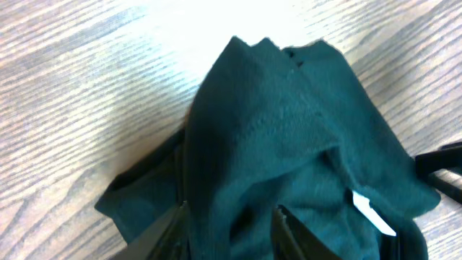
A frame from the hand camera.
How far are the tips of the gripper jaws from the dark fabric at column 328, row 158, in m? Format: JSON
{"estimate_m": 0.125}

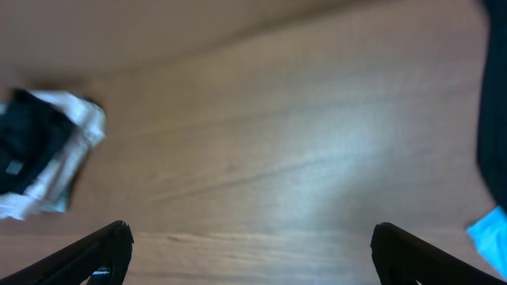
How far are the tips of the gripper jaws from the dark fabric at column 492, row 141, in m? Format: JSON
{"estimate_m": 0.422}

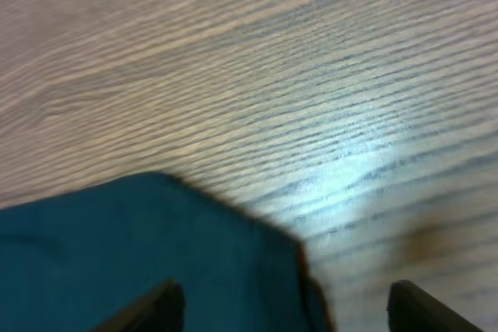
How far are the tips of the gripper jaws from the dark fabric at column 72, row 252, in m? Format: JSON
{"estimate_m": 0.162}

